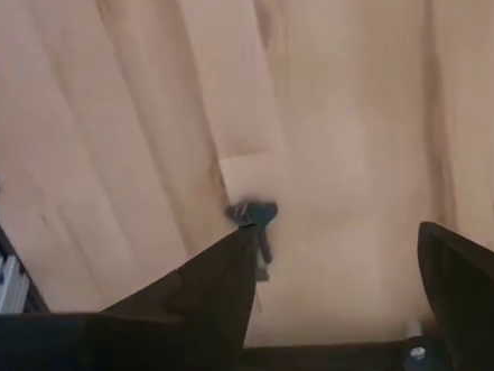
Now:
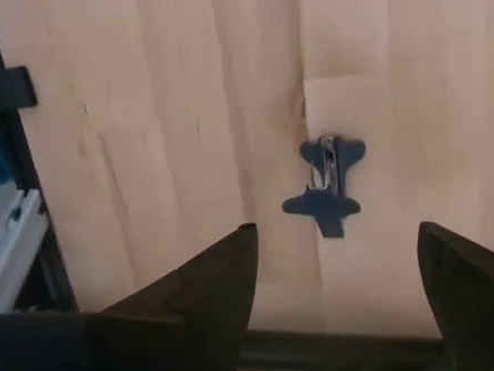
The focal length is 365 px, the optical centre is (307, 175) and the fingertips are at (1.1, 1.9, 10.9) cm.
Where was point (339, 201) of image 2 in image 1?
[262, 253]
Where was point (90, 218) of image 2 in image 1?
[63, 274]
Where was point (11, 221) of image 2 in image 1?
out of view
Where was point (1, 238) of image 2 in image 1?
out of view
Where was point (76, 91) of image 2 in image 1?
[31, 177]
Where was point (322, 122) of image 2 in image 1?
[239, 190]
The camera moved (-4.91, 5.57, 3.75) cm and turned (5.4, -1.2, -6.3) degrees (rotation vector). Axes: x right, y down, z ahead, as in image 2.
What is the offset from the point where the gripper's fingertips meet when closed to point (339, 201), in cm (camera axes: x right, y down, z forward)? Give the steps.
Match in image 1: (262, 253)
Lens distortion: small
Corrected for the turn = (262, 253) rotated by (-5.4, 1.2, 6.3) degrees = (258, 284)
Parallax in y = 284 - 201 = 83 px
Pixels from centre = 284 - 175 = 109 px
Depth = (focal length × move down - pixels from centre × move ahead) / parallax = (365 × 5.57 - 109 × 3.75) / 83 = (2033.05 - 408.75) / 83 = 1624.3 / 83 = 19.6 cm
Right of the camera = (x - centre x) × depth / focal length = (339 - 307) × 19.6 / 365 = 1.7 cm
Down from the camera = (y - centre y) × depth / focal length = (201 - 175) × 19.6 / 365 = 1.4 cm
From the fingertips = (right, down, depth) - fingertips = (1.7, 1.4, 19.6) - (1.1, 1.9, 10.9) = (0.6, -0.5, 8.7) cm
If I closed now, would that point be between the fingertips? no
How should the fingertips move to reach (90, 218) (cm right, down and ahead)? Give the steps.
Match in image 1: (63, 274)
Lens distortion: small
Corrected for the turn = (63, 274) rotated by (-5.4, 1.2, 6.3) degrees = (56, 283)
Parallax in y = 283 - 218 = 65 px
Pixels from centre = 283 - 175 = 108 px
Depth = (focal length × move down - pixels from centre × move ahead) / parallax = (365 × 5.57 - 108 × 3.75) / 65 = (2033.05 - 405) / 65 = 1628.05 / 65 = 25.0 cm
Right of the camera ≈ -15.1 cm
Down from the camera ≈ 2.9 cm
From the fingertips = (right, down, depth) - fingertips = (-15.1, 2.9, 25.0) - (1.1, 1.9, 10.9) = (-16.2, 1.0, 14.1) cm
If I closed now, would that point be between the fingertips? no
